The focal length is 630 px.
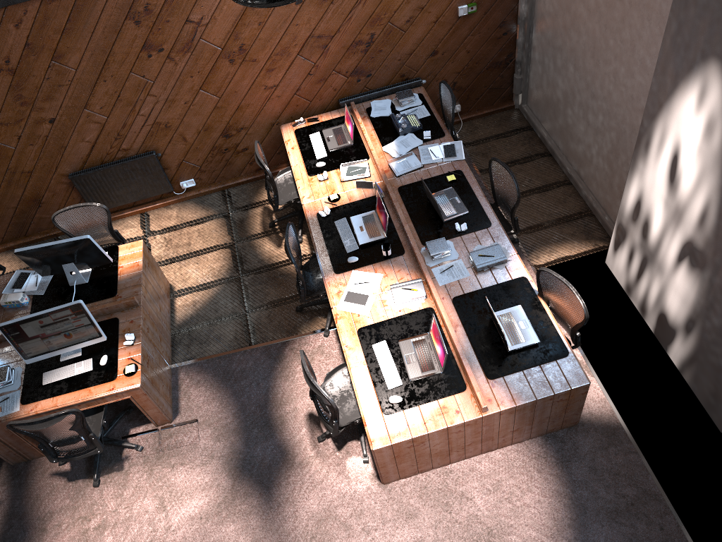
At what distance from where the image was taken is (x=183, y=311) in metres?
6.69

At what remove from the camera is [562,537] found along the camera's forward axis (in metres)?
4.77

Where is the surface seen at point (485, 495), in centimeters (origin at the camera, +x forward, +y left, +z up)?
(505, -101, -181)

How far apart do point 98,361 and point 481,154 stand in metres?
4.82

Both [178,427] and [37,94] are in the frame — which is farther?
[37,94]

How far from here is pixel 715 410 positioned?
497 centimetres

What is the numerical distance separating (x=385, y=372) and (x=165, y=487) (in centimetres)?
224

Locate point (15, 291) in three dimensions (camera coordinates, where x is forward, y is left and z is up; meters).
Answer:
(6.17, 3.40, -0.20)

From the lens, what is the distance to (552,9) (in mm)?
6452

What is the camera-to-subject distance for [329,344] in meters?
6.16

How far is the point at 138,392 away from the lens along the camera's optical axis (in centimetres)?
536

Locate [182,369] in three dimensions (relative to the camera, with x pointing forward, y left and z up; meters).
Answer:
(6.21, 1.78, -0.98)

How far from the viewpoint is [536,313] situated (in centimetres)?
518

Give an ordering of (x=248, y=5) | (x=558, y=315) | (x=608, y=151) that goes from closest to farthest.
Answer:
(x=248, y=5) < (x=558, y=315) < (x=608, y=151)

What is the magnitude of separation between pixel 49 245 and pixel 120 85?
191 centimetres

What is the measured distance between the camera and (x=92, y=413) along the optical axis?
5.51 meters

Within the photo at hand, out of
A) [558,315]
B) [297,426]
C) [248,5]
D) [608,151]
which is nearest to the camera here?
[248,5]

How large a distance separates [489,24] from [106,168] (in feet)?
15.2

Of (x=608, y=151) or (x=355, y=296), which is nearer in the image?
(x=355, y=296)

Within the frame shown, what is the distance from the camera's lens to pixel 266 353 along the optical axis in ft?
20.3

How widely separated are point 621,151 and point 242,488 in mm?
4618

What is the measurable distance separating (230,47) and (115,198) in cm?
235

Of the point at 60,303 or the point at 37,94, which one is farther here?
the point at 37,94
